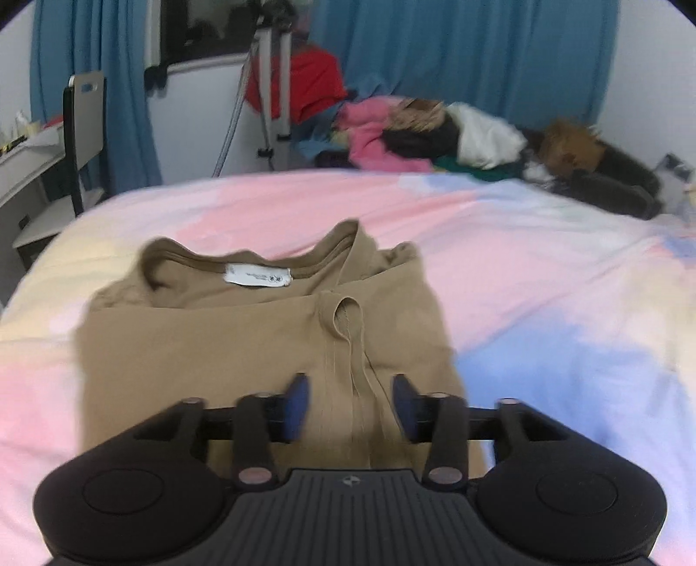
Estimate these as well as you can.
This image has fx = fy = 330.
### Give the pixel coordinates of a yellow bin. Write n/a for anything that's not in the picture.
n/a

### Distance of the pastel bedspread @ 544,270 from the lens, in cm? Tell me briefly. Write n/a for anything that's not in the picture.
About 29.4 centimeters.

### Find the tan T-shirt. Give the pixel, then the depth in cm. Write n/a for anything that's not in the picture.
261,339, 16.1 centimeters

